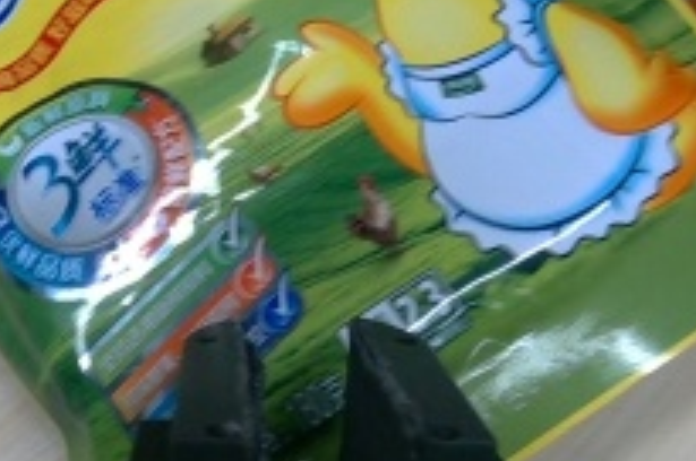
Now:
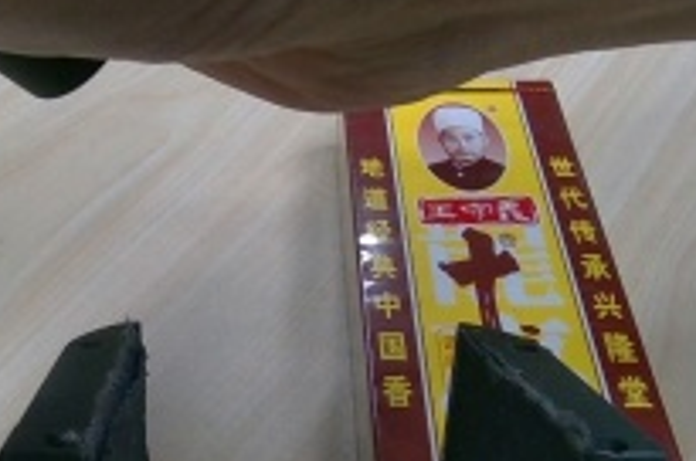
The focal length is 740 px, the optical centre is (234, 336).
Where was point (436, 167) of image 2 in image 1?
out of view
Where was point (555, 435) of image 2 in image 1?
on the gripper
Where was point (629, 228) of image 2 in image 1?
out of view
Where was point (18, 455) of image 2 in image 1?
on the gripper
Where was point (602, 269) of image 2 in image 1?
out of view
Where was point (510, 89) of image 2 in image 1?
out of view
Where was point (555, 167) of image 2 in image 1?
out of view
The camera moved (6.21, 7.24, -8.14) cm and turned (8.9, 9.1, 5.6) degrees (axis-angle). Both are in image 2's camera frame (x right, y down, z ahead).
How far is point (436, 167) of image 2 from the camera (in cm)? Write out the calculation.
Match in image 1: out of view, so can't triangulate
Depth ≈ 18.4 cm
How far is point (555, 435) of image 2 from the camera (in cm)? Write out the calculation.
Match in image 1: it moves with the camera, so can't triangulate
Depth ≈ 7.6 cm
